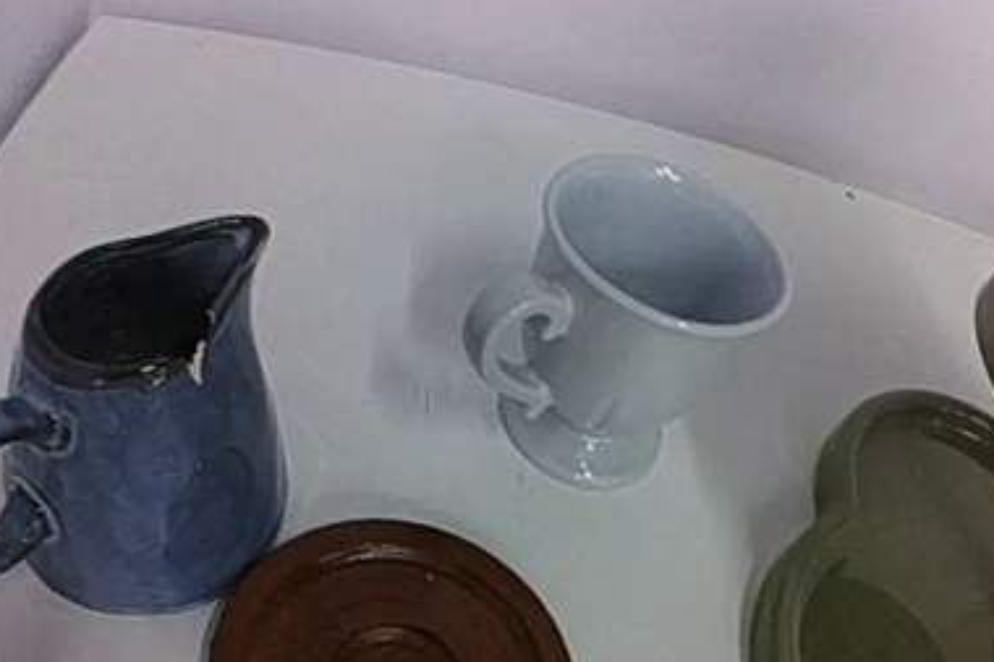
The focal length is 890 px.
If this photo were rotated 90 degrees clockwise, would the dark blue mug near x=132, y=438 be below or above the pale mug near x=634, y=320?
above

Shifting the pale mug near x=634, y=320 which way, right or left in the camera view, would widen the horizontal gap between it and the dark blue mug near x=132, y=438?
right

